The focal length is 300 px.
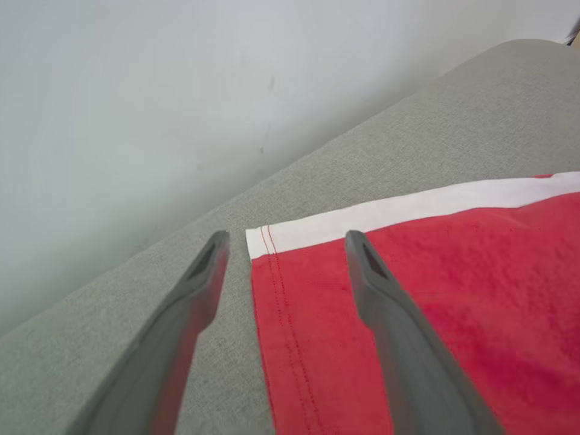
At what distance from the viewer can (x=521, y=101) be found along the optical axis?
0.974 feet

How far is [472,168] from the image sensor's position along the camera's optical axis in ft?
0.804

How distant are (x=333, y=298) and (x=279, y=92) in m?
0.254

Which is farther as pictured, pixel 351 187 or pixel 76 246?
pixel 76 246

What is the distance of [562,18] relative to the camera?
69.0 cm

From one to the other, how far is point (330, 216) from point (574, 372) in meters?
0.159

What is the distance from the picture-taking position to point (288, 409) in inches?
6.10

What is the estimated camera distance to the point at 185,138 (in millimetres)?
307

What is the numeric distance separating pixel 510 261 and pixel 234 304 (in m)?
0.170

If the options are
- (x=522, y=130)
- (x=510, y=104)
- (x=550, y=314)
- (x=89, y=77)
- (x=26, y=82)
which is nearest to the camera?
(x=550, y=314)

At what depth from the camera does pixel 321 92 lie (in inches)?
15.05

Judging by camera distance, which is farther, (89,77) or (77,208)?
(77,208)

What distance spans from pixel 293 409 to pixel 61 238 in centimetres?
28.4

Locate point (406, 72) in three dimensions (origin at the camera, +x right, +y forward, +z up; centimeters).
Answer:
(18.3, 46.3, 23.0)

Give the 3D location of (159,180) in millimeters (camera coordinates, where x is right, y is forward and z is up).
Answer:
(-144, 322, 41)

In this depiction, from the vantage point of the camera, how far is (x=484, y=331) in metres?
0.159

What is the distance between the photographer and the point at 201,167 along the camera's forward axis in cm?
34.6
